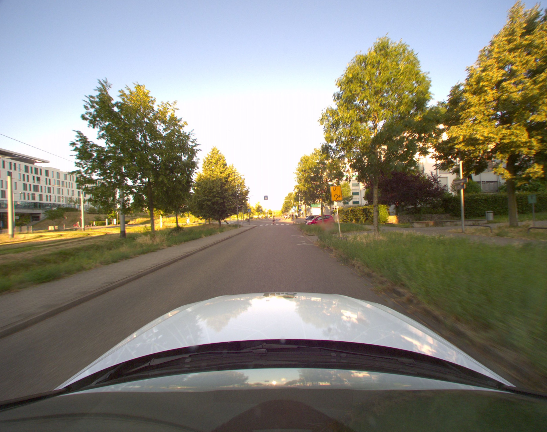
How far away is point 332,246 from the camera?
864cm

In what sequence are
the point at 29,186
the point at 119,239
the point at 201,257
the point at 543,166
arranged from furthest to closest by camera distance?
the point at 29,186 → the point at 119,239 → the point at 543,166 → the point at 201,257

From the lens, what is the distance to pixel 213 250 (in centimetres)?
962

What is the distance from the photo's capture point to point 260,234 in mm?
17036

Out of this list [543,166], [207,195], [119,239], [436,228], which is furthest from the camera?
[207,195]

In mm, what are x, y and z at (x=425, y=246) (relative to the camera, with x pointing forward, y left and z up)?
(6094, -4420, -942)

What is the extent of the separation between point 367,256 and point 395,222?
18961 mm

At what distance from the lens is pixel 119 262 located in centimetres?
695

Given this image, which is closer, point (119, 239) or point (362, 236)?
point (362, 236)

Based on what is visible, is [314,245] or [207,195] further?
[207,195]

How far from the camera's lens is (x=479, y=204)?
21144 millimetres

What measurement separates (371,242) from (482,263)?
3.55 m

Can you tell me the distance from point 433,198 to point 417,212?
4015 millimetres

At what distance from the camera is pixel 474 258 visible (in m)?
3.85

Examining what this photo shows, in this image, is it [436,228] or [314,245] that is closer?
[314,245]

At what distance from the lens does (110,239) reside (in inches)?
559

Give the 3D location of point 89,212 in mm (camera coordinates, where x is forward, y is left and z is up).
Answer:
(79935, 73231, 860)

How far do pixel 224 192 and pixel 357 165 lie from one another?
21043mm

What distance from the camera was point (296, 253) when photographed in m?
8.26

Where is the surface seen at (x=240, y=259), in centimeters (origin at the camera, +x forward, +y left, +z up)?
(721, 129, -156)

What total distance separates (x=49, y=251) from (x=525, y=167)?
2246cm

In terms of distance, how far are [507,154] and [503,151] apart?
0.30 metres

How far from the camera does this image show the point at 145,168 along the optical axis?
11.2m
